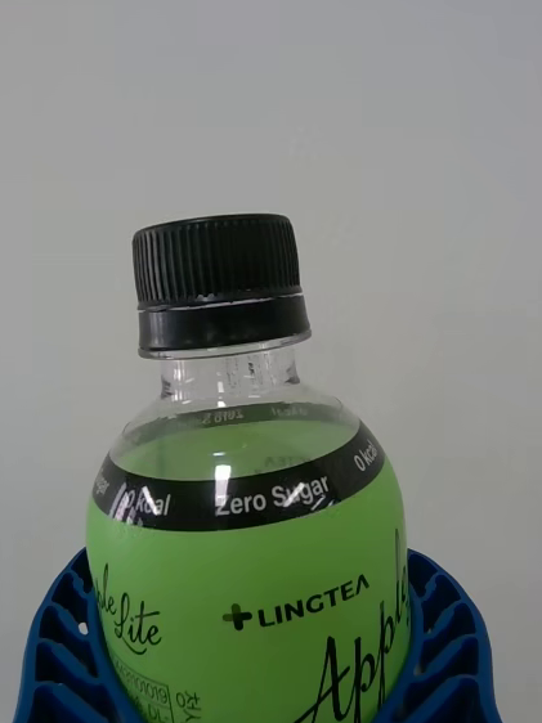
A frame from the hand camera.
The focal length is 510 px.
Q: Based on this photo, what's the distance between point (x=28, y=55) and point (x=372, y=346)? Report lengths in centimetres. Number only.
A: 18.2
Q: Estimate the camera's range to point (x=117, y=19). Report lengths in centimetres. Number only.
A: 19.9
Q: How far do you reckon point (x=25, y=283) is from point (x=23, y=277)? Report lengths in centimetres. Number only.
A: 0.3
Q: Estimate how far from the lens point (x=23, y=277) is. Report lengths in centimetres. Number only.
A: 21.3
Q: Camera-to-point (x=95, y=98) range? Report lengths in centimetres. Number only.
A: 20.3
